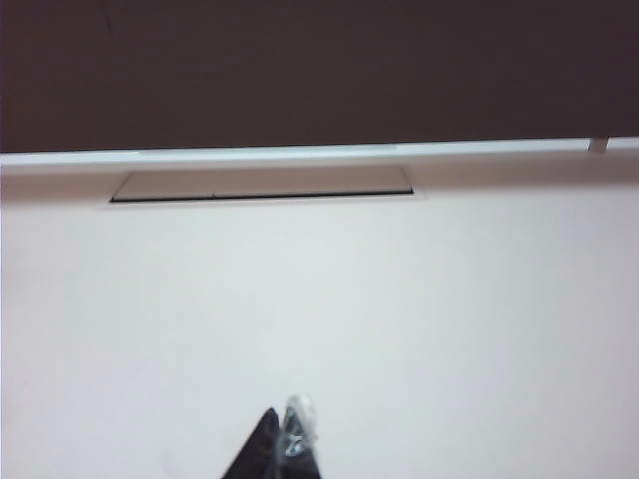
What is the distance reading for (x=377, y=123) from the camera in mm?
644

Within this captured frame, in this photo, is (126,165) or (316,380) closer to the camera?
(316,380)

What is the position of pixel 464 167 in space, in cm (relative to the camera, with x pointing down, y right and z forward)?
(-10.0, 19.7, 64.3)

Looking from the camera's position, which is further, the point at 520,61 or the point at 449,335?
the point at 520,61

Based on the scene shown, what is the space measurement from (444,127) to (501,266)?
0.294 metres

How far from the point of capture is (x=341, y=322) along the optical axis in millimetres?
359

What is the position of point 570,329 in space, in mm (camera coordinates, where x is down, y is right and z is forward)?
(71, 189, 352)

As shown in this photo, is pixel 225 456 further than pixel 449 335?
No

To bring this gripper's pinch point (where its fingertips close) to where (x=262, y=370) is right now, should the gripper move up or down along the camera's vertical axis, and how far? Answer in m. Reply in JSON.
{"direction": "down", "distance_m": 0.055}

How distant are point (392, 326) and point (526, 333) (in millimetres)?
101

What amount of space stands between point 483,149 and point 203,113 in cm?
41.5

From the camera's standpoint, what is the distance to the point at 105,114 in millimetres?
616

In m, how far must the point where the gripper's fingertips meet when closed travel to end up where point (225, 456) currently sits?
0.193

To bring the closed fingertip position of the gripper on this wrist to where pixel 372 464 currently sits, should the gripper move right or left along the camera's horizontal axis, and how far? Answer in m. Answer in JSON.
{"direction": "right", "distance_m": 0.036}

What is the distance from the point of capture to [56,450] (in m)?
0.265

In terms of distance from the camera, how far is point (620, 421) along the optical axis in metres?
0.279

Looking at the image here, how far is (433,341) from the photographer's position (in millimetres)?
341

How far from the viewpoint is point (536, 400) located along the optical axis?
29.4cm

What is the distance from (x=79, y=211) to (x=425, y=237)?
39.6 centimetres

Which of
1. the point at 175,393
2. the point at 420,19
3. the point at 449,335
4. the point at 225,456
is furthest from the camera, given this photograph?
the point at 420,19

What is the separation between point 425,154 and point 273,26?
0.926ft

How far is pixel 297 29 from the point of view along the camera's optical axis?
57.1 centimetres

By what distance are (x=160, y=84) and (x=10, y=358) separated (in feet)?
1.300

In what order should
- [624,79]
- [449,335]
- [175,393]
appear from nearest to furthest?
[175,393] → [449,335] → [624,79]

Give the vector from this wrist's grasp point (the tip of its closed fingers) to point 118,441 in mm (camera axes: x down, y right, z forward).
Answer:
(83, -113, 174)

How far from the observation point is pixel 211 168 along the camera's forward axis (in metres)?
0.643

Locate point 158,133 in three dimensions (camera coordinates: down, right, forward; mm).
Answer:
(-146, -232, 634)
